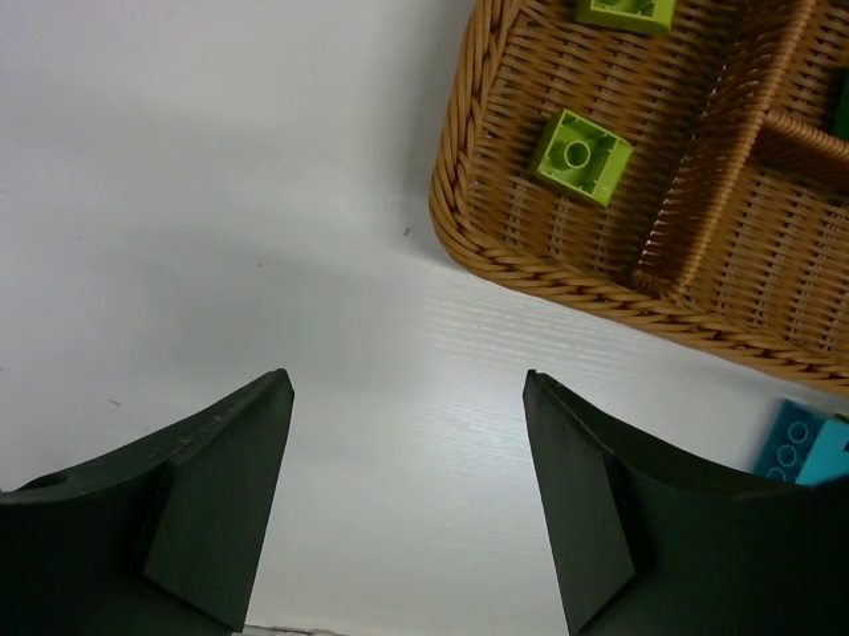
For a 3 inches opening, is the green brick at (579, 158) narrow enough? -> yep
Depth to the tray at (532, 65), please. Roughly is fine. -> approximately 10 inches
